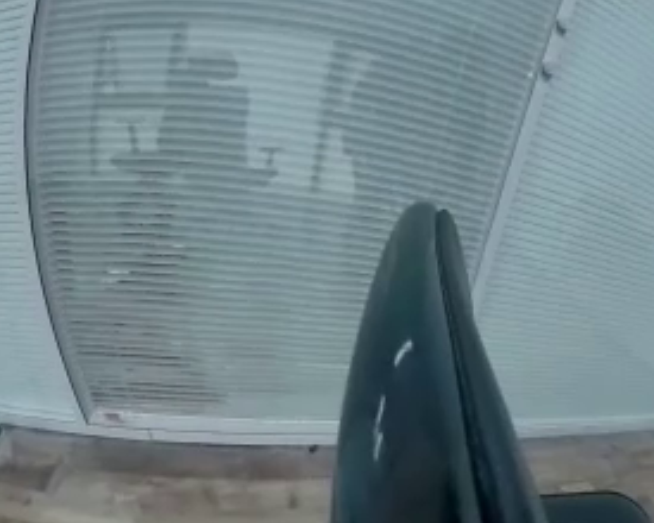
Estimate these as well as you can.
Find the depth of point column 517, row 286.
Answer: 885 mm.
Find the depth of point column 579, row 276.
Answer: 861 mm.
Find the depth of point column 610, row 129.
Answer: 732 mm.
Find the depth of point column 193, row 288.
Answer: 953 mm.
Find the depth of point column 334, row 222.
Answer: 883 mm.
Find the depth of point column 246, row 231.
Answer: 903 mm.
